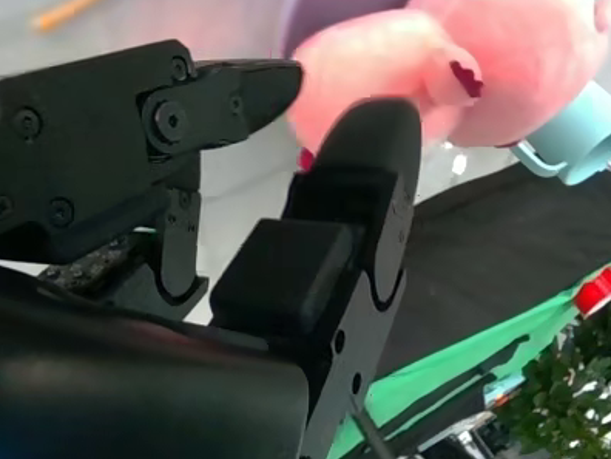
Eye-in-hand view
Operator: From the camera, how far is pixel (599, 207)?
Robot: 107.6 centimeters
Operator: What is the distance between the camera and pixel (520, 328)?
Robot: 104.2 centimeters
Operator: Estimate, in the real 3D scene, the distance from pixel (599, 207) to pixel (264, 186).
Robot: 84.9 centimeters
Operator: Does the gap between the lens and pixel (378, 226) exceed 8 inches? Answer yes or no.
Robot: no
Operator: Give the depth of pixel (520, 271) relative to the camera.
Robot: 99.2 centimeters
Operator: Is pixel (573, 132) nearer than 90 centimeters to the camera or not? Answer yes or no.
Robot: yes
